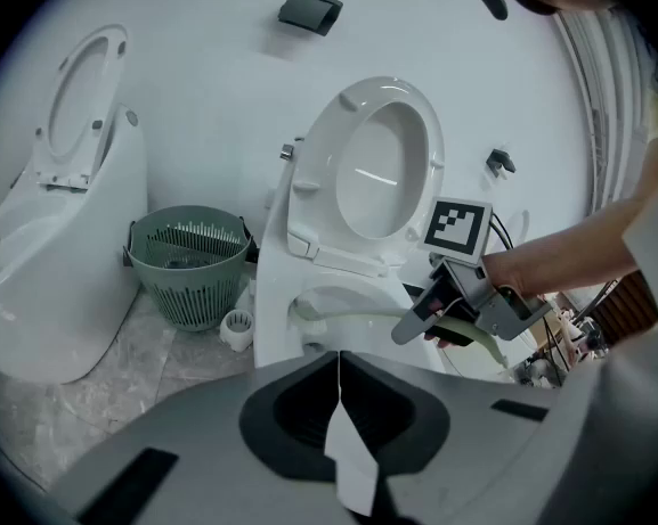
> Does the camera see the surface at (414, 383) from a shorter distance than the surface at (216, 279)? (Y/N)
Y
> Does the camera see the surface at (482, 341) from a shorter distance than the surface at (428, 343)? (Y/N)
Y
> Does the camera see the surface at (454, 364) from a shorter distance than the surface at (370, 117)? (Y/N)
N
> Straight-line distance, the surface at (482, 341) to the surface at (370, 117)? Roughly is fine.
438 millimeters
